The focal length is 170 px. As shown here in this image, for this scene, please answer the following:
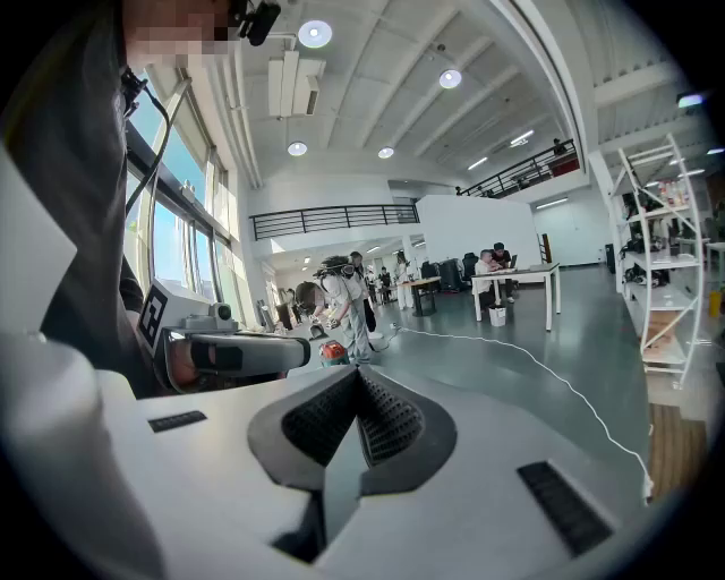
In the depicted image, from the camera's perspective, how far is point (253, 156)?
3252 mm

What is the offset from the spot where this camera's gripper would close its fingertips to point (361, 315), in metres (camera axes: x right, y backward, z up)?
(0.036, -1.959, -0.315)

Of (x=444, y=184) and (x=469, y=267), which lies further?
(x=444, y=184)

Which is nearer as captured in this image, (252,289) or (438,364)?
(438,364)

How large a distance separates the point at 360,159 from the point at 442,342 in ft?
22.884

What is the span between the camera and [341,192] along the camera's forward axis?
5.709 m

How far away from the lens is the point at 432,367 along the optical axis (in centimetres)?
170.4

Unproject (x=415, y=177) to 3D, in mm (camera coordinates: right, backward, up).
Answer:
(2512, -6784, 4888)

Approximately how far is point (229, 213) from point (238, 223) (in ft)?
1.190

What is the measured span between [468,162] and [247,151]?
9.774 meters

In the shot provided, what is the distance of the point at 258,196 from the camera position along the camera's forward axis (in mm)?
4746

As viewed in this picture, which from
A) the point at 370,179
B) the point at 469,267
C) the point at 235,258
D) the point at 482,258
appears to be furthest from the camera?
the point at 370,179

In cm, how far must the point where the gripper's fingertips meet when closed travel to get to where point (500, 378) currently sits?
180.5

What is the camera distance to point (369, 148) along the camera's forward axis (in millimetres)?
5934

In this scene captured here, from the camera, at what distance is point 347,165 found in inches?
224.92

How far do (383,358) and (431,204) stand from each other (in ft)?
19.513

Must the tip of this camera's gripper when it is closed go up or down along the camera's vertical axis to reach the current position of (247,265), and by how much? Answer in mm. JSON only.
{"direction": "up", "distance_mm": 553}

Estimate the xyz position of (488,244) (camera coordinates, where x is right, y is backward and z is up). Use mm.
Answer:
(3758, -4217, 1201)

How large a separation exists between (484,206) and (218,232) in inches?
263.73

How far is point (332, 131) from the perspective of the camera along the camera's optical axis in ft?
15.269

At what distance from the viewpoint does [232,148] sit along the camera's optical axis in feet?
9.195

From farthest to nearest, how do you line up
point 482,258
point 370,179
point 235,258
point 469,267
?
1. point 370,179
2. point 469,267
3. point 235,258
4. point 482,258

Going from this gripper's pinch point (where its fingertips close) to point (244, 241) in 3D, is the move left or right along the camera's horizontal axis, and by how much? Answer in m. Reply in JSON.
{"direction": "left", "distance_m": 2.929}

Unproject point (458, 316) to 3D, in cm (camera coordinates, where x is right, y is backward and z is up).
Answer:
(189.6, -299.6, -60.1)

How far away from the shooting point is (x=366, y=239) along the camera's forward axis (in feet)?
19.422

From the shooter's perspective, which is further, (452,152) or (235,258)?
(452,152)

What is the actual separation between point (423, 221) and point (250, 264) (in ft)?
20.604
